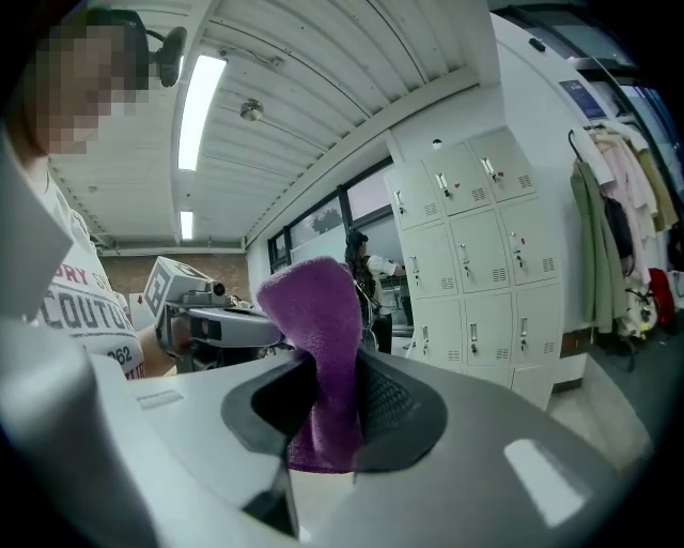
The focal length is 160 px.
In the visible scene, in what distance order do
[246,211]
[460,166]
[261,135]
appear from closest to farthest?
[460,166] → [261,135] → [246,211]

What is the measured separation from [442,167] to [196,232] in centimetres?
454.3

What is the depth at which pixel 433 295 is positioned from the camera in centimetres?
91.3

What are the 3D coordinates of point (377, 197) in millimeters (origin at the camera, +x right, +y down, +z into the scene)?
(496, -982, 2019)

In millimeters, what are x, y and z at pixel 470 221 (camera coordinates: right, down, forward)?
(732, -281, 744)

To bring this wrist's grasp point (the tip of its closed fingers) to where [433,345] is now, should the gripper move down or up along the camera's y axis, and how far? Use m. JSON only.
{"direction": "down", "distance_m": 0.430}

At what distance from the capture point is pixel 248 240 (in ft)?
13.127

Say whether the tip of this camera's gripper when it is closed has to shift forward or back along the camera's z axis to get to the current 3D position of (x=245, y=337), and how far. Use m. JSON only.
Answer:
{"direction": "forward", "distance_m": 0.033}

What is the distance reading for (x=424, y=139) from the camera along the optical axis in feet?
4.004

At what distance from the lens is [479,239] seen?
72.4 centimetres

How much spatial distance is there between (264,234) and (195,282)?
4016mm

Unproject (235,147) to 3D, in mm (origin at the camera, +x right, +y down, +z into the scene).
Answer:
(-1240, -1462, 1426)

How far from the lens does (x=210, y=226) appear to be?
2926 millimetres

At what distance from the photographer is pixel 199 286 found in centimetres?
17.4

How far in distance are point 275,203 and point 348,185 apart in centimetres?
153.5

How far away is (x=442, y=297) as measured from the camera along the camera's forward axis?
87.4 centimetres

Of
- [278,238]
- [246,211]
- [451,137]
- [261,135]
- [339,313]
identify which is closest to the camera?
[339,313]

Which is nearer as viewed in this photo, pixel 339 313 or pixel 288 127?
pixel 339 313

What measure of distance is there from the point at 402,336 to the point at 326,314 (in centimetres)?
213.4

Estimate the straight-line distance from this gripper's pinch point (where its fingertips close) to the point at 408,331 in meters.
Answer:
2.045

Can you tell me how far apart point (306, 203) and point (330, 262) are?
294.4 cm

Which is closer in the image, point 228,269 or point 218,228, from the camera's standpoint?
point 218,228

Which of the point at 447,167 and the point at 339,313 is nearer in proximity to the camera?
the point at 339,313

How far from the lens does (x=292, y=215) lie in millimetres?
3070

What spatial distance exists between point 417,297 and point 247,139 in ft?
7.599

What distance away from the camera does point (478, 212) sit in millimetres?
711

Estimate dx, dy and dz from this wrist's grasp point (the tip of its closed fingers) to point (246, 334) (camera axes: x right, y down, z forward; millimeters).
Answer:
(-86, 10, 34)
